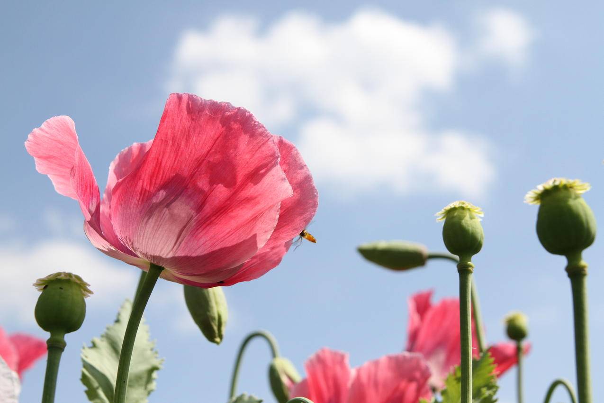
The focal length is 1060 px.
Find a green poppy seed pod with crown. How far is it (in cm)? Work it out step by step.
Position in the image: (563, 217)
Edge pixels: (552, 178), (575, 262)
Size in the image = √((575 - 552)² + (262 - 178)²) = 87 px
Real size ≈ 3.5 cm
Distance = focal length × real size / size in the image = 1060 × 3.5 / 87 = 42.6 cm
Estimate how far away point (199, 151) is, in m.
0.438
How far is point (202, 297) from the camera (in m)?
0.541
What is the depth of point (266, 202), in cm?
44.5
